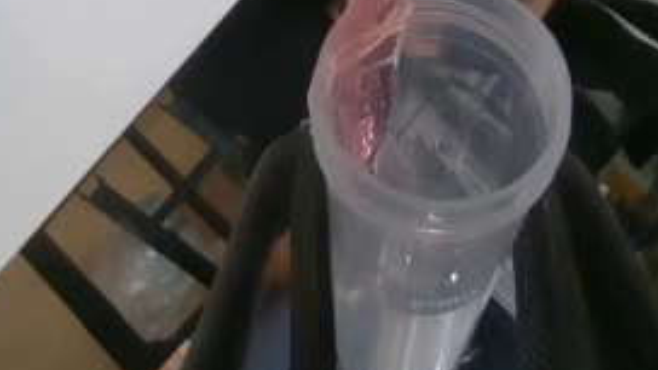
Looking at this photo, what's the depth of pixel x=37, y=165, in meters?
0.357 meters.

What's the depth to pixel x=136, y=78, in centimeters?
36.7 centimeters.

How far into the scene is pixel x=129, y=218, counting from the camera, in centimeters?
96.8 centimeters.

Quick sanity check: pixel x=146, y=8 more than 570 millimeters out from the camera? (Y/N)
N.

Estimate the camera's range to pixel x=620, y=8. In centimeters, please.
104.9 centimeters.

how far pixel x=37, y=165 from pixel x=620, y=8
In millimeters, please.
898 millimeters.

